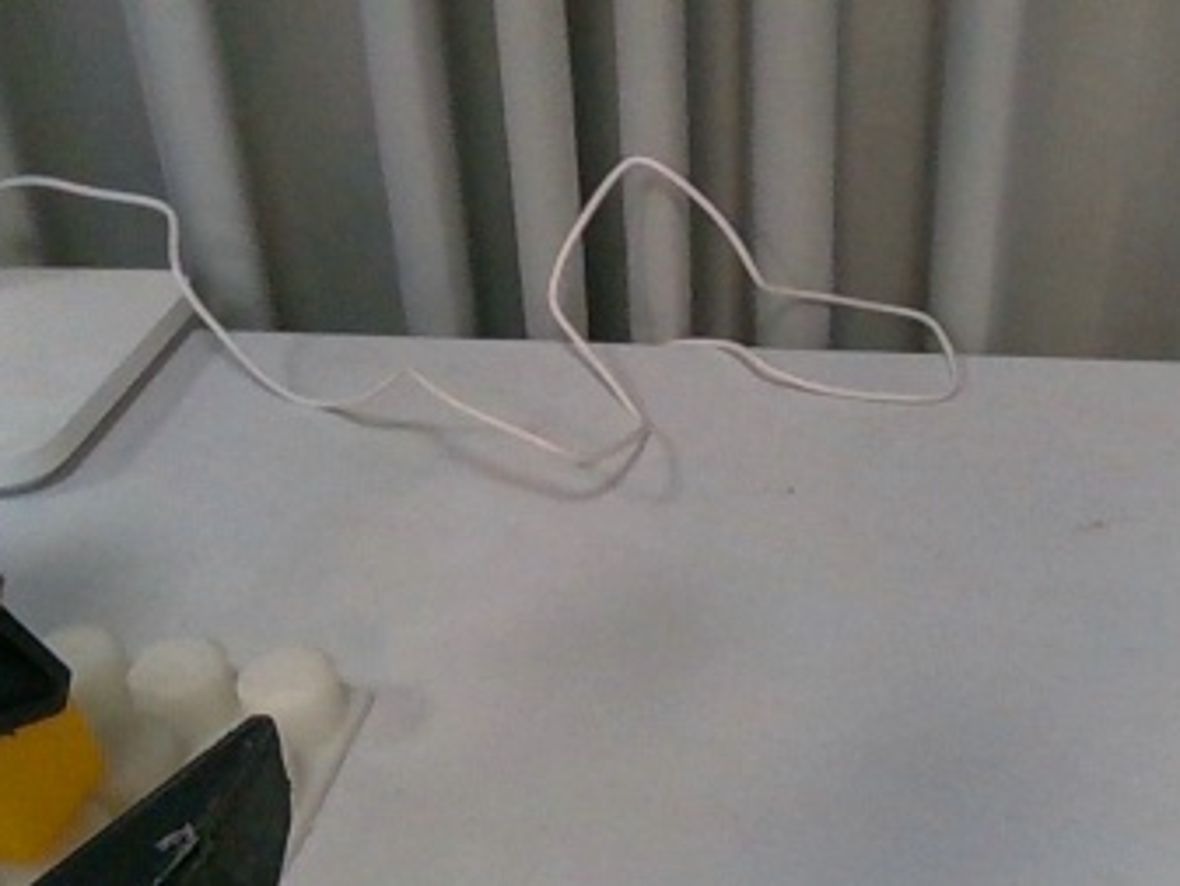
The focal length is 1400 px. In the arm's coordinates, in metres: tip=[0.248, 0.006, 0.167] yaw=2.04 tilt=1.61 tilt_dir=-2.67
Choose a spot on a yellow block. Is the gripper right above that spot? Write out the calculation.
Yellow block: pixel (1, 800)
Going straight down, the gripper lands: below the image
Offset right in the image ≈ -0.174 m
Offset up in the image ≈ 0.157 m
Image right, in the arm's axes = (cos(yaw), sin(yaw)) = (cos(2.04), sin(2.04)) = (-0.452, 0.892)
Image up, in the arm's axes = (-sin(yaw), cos(yaw)) = (-0.892, -0.452)
Move = offset right × image right + offset up × image up = -0.174 × (-0.452, 0.892) + 0.157 × (-0.892, -0.452) = (-0.061, -0.226) m
Goal = tip + move = (0.248, 0.006) + (-0.061, -0.226) = (0.187, -0.220) m
Length of the move = √((-0.061)² + (-0.226)²) = 0.234 m
Lined up (within 0.02 m)? 0.234 ≥ 0.02, so no
